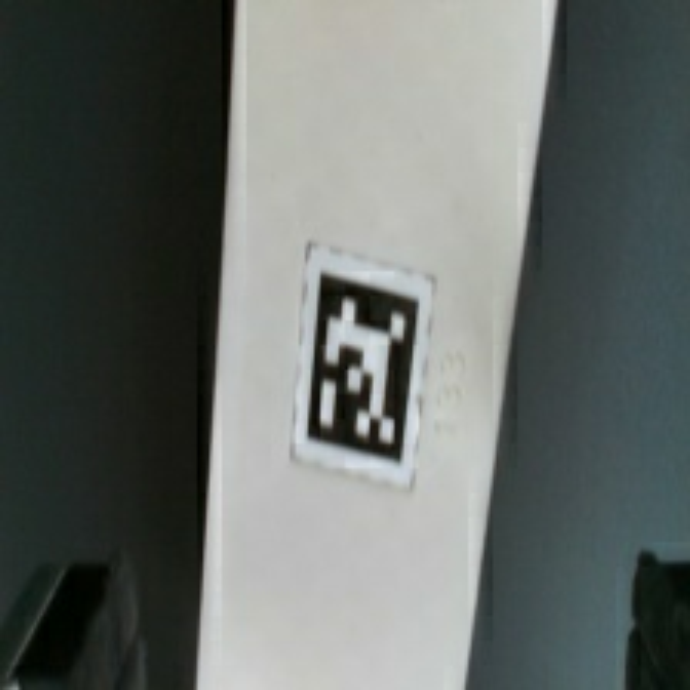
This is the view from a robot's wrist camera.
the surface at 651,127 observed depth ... 12.1 cm.
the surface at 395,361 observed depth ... 9.6 cm.
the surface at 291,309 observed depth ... 9.5 cm.
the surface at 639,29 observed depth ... 11.8 cm.
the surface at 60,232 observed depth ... 12.3 cm.
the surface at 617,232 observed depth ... 12.4 cm.
